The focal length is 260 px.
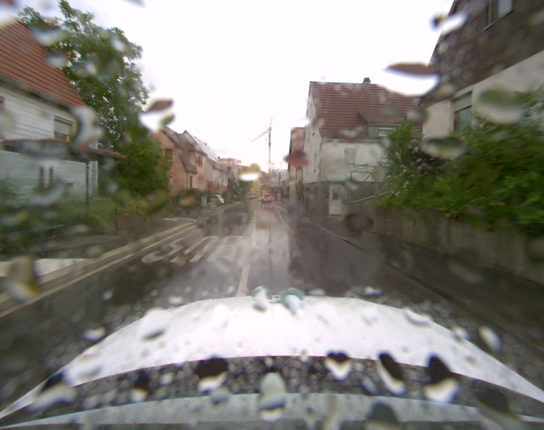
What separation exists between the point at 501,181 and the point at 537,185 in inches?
23.1

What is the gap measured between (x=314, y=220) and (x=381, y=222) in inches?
226

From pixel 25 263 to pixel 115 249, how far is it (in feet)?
5.76

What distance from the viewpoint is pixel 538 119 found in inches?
230

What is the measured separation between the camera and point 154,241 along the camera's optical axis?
8.52 meters

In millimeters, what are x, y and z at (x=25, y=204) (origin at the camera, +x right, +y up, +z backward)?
(-5569, 247, -6033)

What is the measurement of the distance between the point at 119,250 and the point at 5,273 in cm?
212

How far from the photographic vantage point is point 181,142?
32.2 metres

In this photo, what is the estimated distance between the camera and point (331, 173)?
695 inches

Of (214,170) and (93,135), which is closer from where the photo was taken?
(93,135)

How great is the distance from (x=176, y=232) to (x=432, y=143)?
31.7 ft

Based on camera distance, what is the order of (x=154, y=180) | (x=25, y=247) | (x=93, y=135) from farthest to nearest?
(x=154, y=180) → (x=93, y=135) → (x=25, y=247)

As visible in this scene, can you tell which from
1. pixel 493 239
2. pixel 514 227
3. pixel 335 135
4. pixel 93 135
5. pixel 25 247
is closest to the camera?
pixel 514 227

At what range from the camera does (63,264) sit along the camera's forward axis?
536 cm

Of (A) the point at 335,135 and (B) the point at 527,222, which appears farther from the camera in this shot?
(A) the point at 335,135

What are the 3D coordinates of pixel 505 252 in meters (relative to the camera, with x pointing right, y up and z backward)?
(3.99, -0.62, -4.50)

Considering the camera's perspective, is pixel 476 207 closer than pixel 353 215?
Yes

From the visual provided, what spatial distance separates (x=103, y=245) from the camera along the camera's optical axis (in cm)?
720

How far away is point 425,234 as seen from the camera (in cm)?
666

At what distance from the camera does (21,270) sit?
16.1 ft

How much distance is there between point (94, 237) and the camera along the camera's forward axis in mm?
8353

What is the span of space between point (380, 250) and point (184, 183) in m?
25.1

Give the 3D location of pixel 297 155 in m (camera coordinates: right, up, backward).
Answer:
(3.24, 7.37, -32.24)
